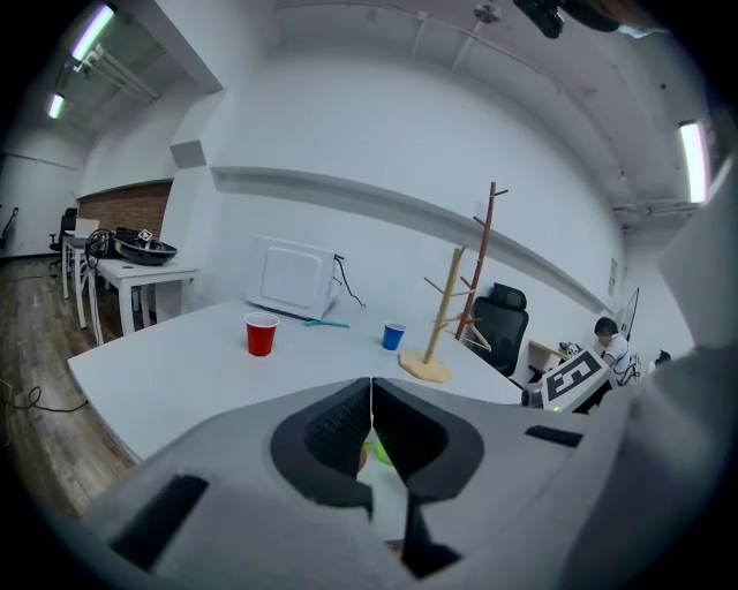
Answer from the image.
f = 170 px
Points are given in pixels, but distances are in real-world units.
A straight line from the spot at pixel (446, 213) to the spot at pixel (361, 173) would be 24.3 inches long.
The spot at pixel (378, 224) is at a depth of 44.7 inches.
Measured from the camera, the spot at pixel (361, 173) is 37.2 inches away.
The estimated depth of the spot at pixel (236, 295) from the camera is 44.3 inches.
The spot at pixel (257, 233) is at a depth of 42.7 inches.
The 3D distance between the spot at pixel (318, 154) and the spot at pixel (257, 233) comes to 26.6 inches.
